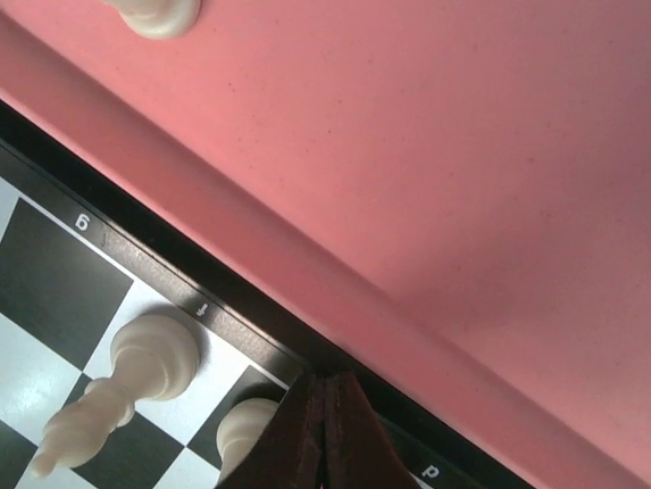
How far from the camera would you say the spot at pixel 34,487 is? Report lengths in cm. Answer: About 12.6 centimetres.
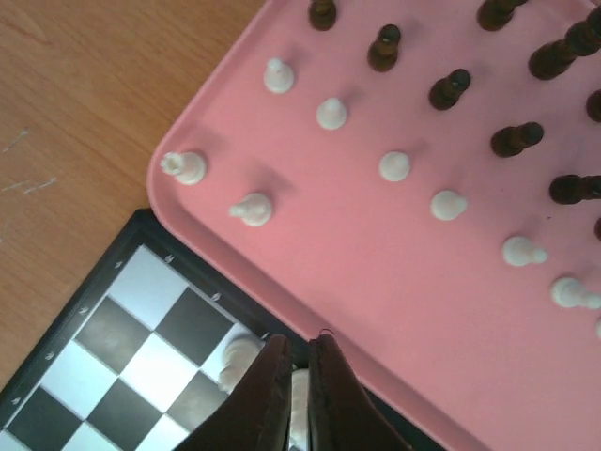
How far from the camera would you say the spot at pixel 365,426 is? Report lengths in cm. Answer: About 5.4 centimetres.
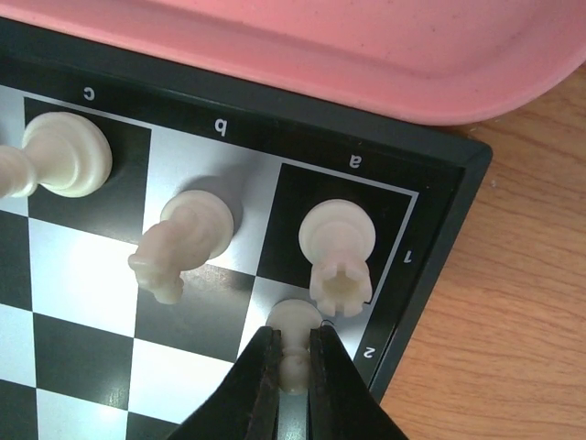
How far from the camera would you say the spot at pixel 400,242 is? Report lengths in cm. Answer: About 8.9 centimetres.
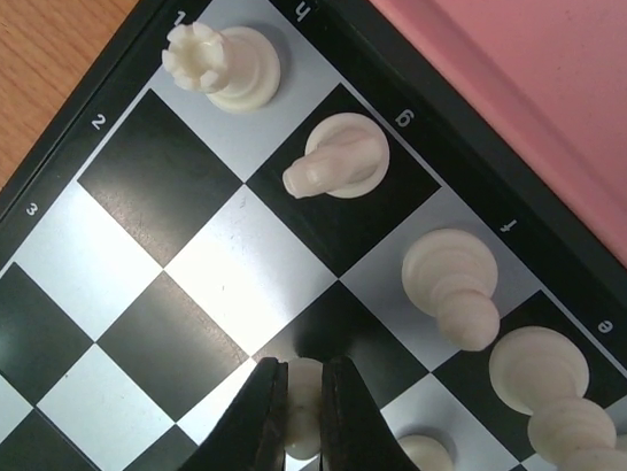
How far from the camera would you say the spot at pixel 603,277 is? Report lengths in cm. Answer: About 9.8 centimetres.
